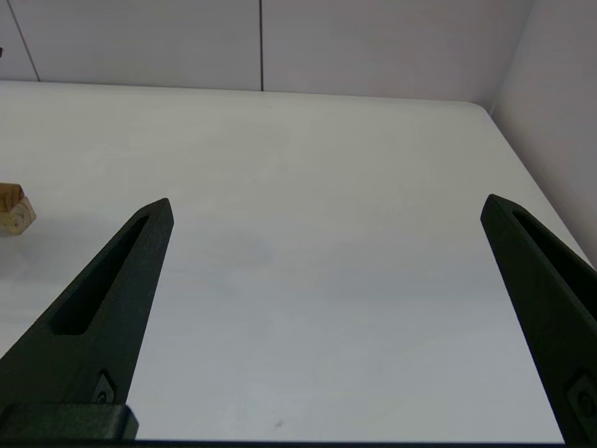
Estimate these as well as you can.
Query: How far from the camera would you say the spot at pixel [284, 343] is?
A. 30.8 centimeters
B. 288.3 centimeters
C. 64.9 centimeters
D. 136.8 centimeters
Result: A. 30.8 centimeters
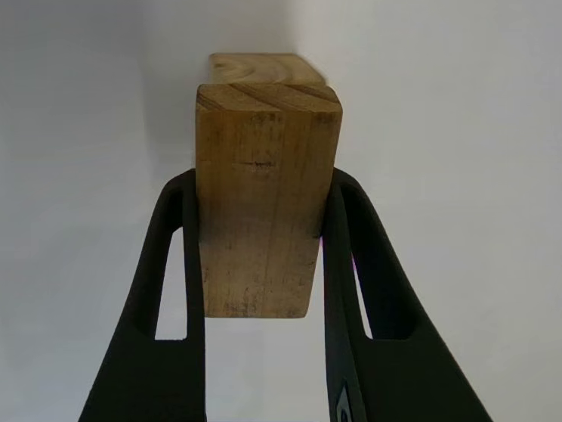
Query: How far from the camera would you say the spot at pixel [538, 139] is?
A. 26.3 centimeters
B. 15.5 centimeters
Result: A. 26.3 centimeters
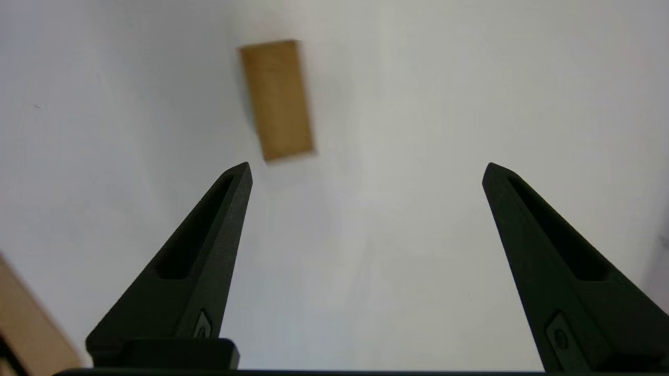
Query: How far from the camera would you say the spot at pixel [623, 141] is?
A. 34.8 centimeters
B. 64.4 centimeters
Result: A. 34.8 centimeters
